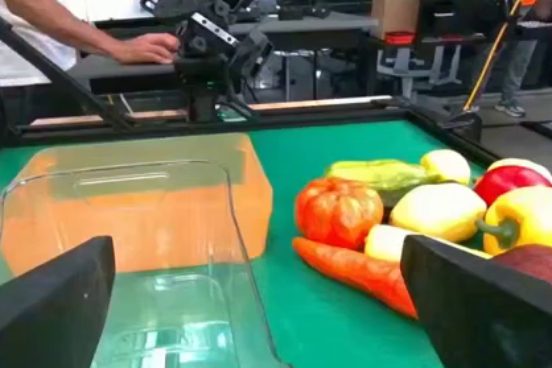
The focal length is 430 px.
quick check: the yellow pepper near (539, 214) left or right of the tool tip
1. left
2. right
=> 2
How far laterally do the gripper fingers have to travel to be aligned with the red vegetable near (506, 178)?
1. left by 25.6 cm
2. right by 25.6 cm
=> 2
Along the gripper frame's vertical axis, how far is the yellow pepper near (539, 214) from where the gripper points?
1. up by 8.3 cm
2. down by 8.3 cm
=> 2
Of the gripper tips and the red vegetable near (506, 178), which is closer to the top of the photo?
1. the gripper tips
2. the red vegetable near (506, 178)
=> 2
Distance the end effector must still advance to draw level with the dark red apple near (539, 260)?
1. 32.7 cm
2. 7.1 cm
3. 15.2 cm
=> 3
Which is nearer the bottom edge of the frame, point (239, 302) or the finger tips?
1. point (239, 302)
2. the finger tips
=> 1
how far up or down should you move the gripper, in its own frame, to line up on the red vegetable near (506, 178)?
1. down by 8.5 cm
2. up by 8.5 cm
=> 1
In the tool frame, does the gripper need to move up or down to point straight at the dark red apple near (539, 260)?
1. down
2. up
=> 1
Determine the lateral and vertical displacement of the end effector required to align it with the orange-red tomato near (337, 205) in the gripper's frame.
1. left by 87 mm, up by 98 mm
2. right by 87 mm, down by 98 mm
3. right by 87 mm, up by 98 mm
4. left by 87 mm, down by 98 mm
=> 2
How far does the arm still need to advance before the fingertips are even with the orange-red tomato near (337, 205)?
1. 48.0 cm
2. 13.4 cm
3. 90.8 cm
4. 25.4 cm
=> 4
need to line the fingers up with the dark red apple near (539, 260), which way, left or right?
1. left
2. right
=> 2
